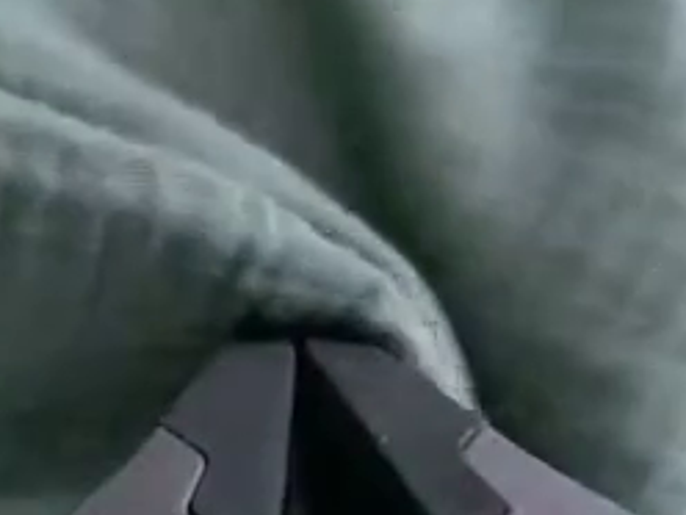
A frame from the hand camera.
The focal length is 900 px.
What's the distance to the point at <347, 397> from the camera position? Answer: 8.1 cm.
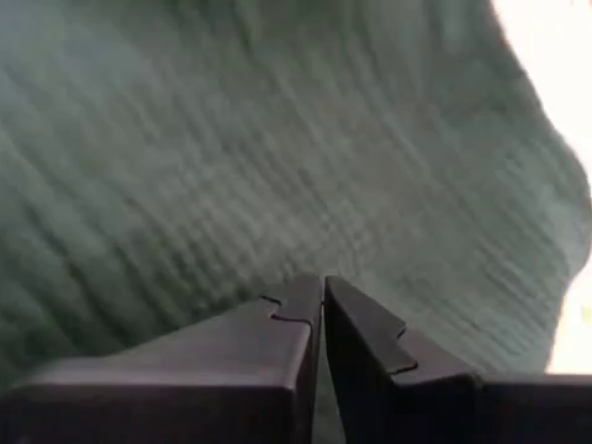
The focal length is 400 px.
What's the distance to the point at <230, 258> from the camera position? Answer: 10.8 cm.
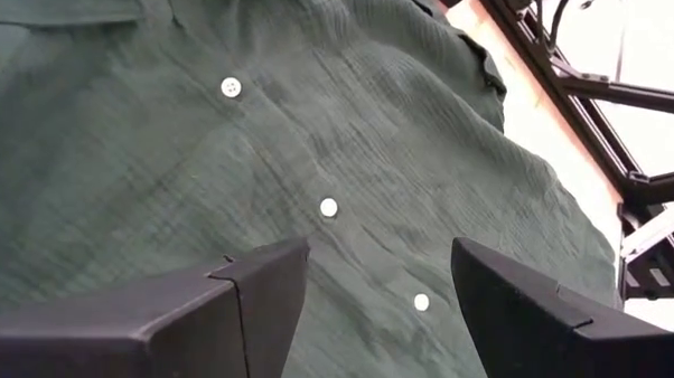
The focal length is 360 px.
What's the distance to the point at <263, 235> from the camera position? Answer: 21.7 cm.
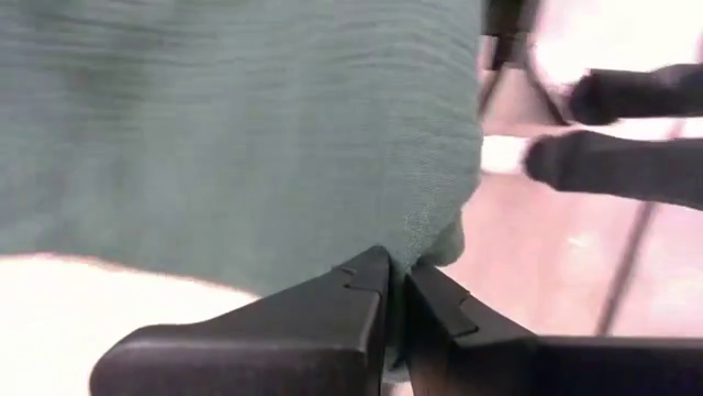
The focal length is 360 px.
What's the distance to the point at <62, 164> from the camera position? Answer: 15.6 cm.
